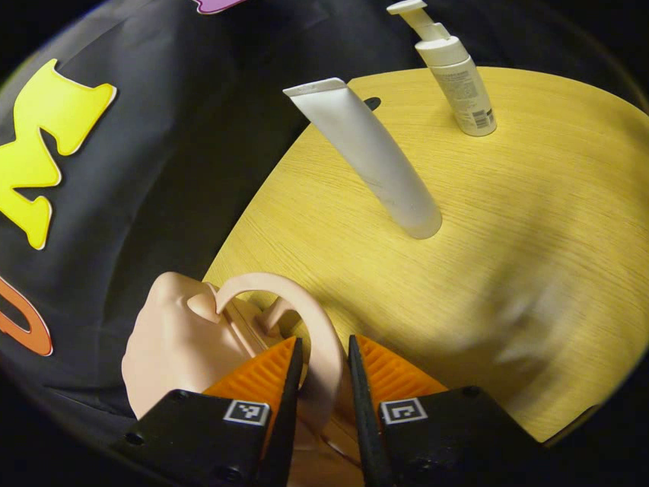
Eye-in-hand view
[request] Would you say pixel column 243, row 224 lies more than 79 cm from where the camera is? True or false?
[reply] False.
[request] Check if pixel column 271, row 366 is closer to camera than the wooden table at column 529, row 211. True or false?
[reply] True.
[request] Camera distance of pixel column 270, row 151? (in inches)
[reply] It's roughly 16.0 in from the lens.
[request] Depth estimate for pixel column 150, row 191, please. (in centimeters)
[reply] Maybe 31.0 cm.
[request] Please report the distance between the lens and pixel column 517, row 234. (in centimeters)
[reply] About 16.5 cm from the camera.
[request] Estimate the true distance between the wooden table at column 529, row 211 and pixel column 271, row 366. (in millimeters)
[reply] The distance is about 245 mm.
